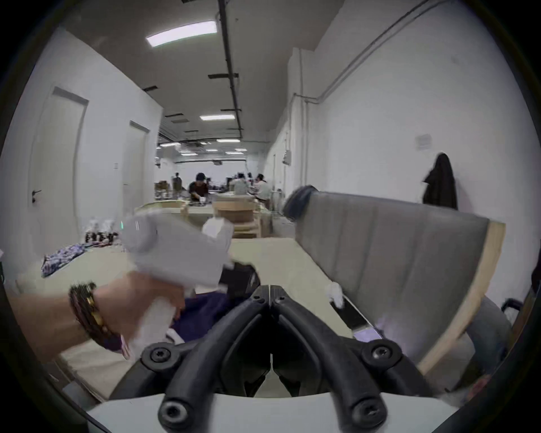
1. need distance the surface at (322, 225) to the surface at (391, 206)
Somewhere around 399 millimetres.
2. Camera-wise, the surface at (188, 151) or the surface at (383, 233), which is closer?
That's the surface at (383, 233).
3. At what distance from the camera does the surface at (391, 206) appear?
Estimated at 339 millimetres.
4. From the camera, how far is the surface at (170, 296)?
Around 145 millimetres.
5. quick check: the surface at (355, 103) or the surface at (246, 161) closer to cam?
The surface at (355, 103), I think.
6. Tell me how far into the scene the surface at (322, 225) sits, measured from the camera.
726 millimetres or so.
